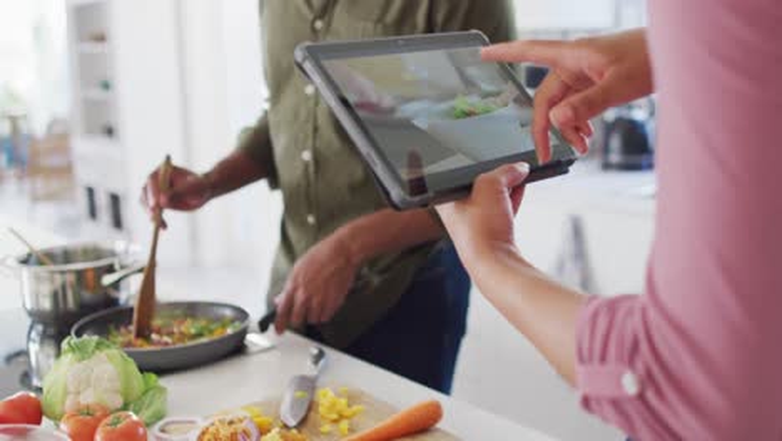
How far away does the cauliflower at x=101, y=381 sit from the point where this was shot? [metres]
Looks like 1.95 metres.
Report the depth value at the wooden spatula at x=149, y=271. [metres]
The wooden spatula at x=149, y=271 sits about 2.25 metres away.
Between pixel x=677, y=52 and pixel x=612, y=45, what's closest to the camera?
Closer: pixel x=677, y=52
Distance between the cauliflower at x=101, y=381 and the wooden spatula at x=149, y=271 please
[metres]
About 0.33 metres.
distance from camera to pixel x=450, y=204? [metres]
It's 1.63 metres away.
What is the depth value of pixel x=350, y=81? [metres]
Roughly 1.79 metres.
